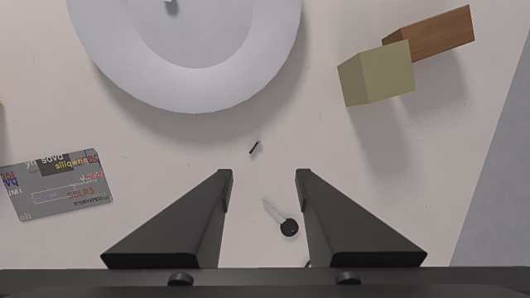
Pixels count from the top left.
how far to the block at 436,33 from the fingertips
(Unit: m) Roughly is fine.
0.20

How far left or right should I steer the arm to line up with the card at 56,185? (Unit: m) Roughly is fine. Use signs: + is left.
0.19

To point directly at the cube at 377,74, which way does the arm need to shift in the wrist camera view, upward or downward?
up

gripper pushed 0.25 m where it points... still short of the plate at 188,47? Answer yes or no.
No.

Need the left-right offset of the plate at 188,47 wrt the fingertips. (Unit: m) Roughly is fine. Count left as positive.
0.07

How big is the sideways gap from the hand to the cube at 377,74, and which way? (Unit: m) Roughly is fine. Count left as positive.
-0.09

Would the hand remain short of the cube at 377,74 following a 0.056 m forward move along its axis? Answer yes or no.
Yes.

